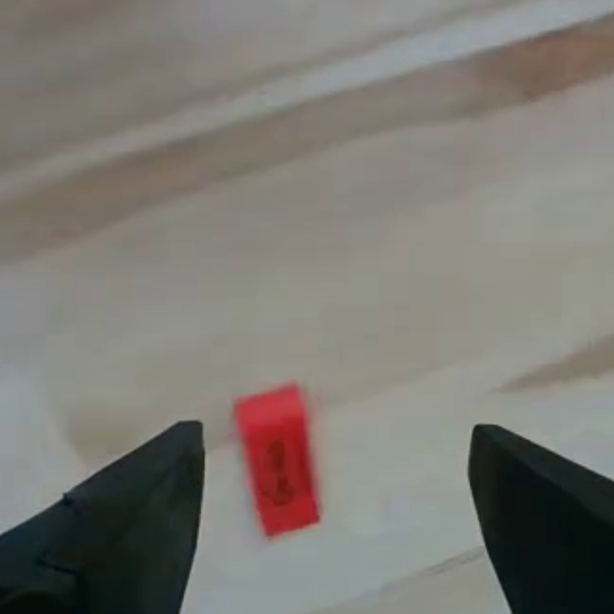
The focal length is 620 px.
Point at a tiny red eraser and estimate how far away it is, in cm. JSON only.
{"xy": [277, 461], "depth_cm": 19.2}
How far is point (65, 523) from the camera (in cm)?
6.8
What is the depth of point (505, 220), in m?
0.175
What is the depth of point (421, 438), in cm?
20.6
